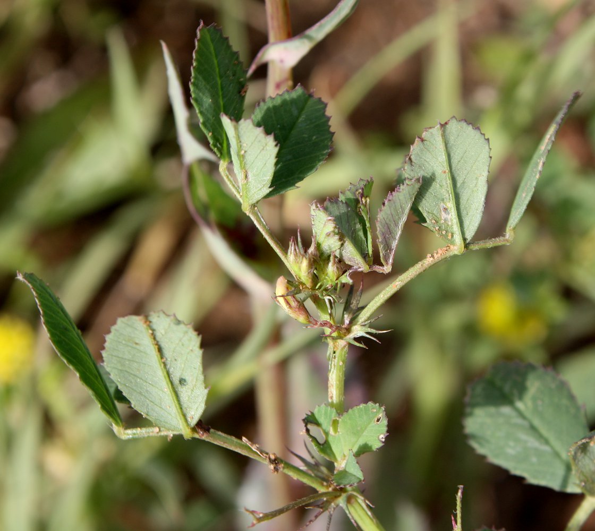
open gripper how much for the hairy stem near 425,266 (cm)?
My estimate is 0.1 centimetres.
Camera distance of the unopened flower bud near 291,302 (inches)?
The camera is 4.3 inches from the unopened flower bud near 291,302.
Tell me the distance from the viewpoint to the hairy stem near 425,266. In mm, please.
111 millimetres or so.
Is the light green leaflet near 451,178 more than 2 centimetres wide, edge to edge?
no
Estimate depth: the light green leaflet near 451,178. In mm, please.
The depth is 118 millimetres.
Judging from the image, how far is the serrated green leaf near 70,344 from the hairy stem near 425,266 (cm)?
Best guess: 4.3 centimetres.
